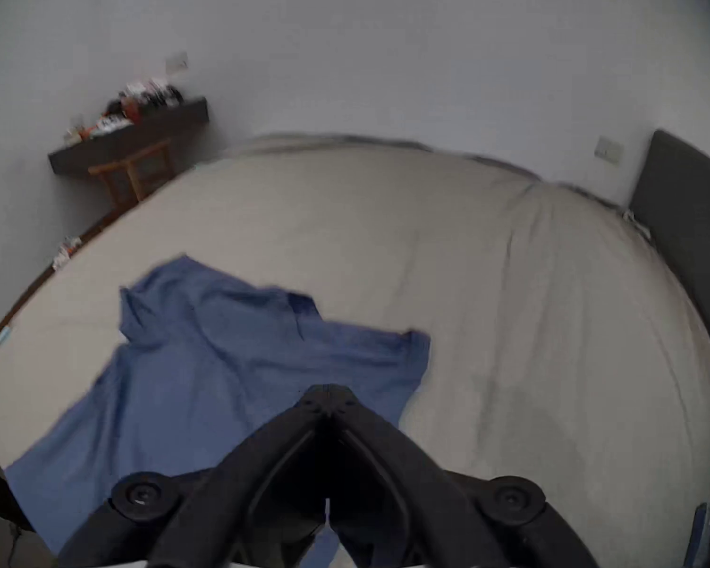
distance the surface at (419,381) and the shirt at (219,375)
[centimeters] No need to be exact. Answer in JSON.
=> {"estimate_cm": 24}
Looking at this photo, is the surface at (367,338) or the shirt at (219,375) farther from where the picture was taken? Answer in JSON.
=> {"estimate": "surface at (367,338)"}
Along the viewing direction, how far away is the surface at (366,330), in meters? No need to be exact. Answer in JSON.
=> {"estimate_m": 0.35}
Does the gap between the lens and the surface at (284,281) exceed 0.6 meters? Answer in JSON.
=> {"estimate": false}
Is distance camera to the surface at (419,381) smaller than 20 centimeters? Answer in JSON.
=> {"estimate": false}
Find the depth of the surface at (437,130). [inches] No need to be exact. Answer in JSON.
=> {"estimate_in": 38}
